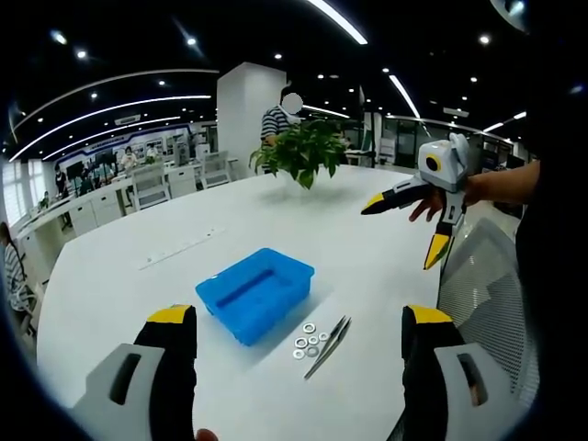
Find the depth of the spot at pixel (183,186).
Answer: About 2.239 meters.
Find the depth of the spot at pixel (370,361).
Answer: About 0.198 meters.
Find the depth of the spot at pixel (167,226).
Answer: About 0.597 meters.
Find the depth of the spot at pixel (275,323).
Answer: About 0.266 meters.
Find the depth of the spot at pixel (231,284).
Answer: About 0.322 meters.
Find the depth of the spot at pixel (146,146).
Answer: About 4.109 meters.
